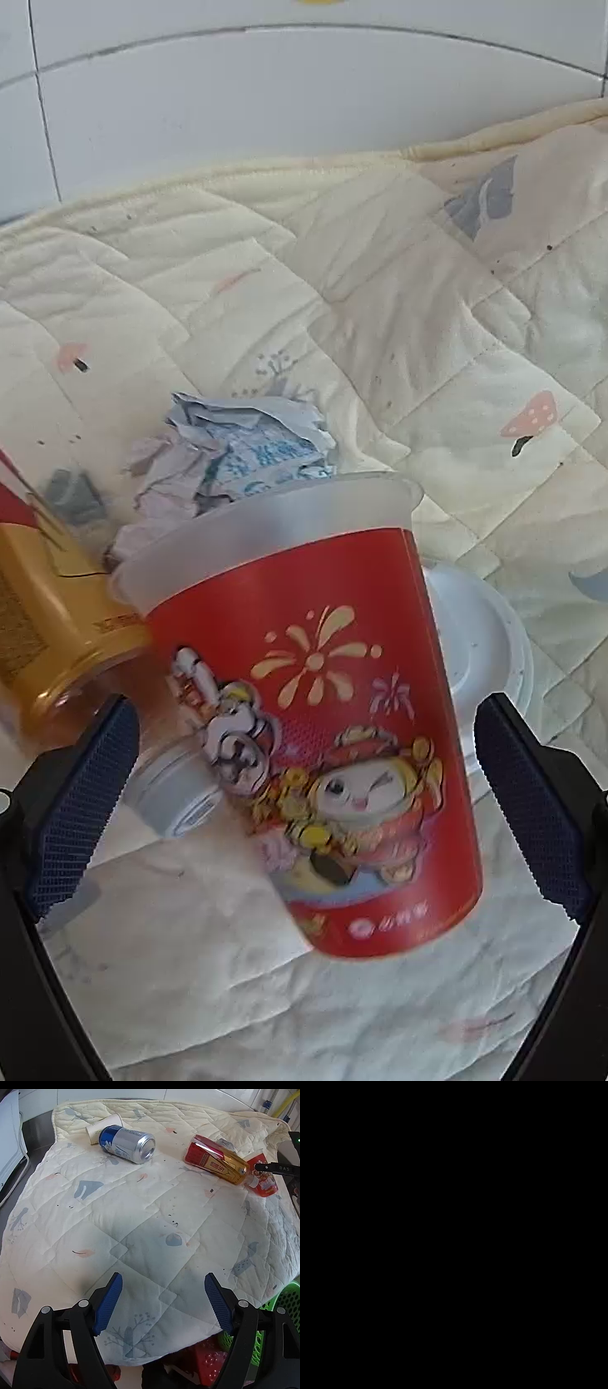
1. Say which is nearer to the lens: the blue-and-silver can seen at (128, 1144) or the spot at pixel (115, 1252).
The spot at pixel (115, 1252) is in front.
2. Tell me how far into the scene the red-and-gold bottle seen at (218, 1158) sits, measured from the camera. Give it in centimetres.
It's 23.1 cm away.
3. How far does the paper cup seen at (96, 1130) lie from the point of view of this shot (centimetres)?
It's about 23.5 cm away.
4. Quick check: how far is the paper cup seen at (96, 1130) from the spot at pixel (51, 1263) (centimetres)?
Looks like 28.7 cm.
